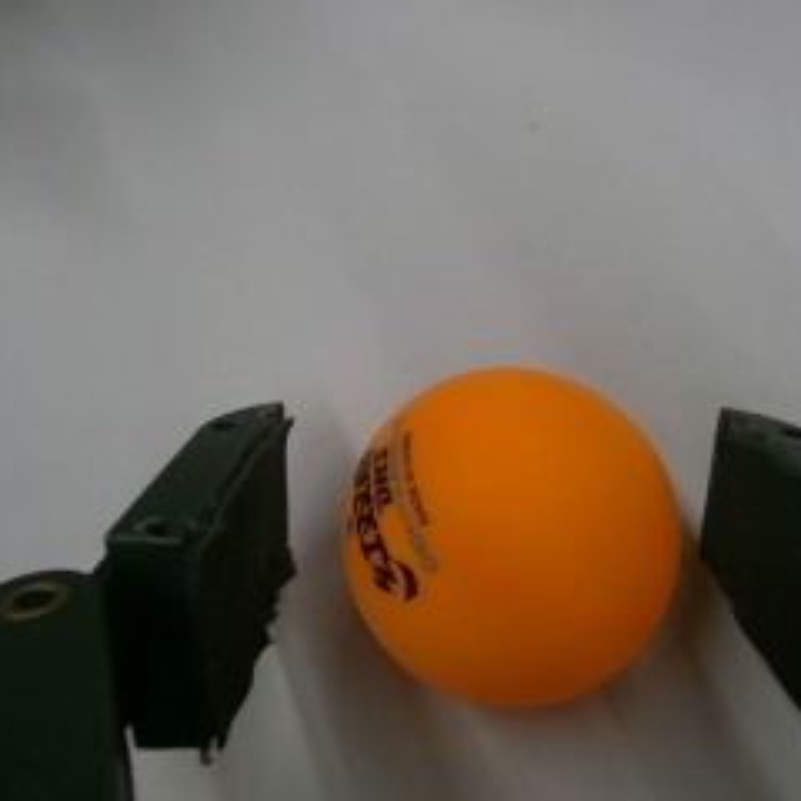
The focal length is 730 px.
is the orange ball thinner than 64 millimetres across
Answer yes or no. yes
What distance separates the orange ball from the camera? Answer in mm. The orange ball sits about 72 millimetres away.
